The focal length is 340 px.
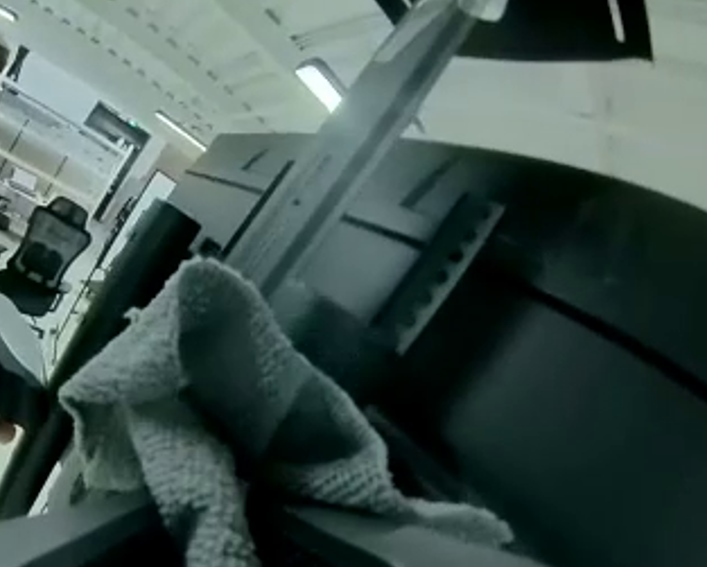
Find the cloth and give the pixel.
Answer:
[215,439]

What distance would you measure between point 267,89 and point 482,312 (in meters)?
3.329

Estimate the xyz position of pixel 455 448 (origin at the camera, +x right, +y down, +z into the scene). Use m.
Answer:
(0.058, 0.085, 0.180)

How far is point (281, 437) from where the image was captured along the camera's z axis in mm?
98

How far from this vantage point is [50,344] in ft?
6.463

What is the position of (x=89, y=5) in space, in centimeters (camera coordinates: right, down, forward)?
(-210.3, -271.3, 205.2)

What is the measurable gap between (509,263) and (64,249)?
2.845m

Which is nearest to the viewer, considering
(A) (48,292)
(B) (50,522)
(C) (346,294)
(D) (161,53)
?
(B) (50,522)

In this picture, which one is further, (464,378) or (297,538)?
(464,378)

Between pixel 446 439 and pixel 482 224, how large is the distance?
0.399 feet

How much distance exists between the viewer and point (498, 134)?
1895 millimetres

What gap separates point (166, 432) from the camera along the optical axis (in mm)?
81

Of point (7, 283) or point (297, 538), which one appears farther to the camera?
point (7, 283)

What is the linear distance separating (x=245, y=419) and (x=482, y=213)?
182 millimetres

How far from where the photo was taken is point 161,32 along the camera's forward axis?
257.5cm

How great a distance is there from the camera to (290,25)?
1974mm

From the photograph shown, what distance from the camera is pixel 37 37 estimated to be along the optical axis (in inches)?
103.83

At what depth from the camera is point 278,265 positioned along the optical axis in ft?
0.632
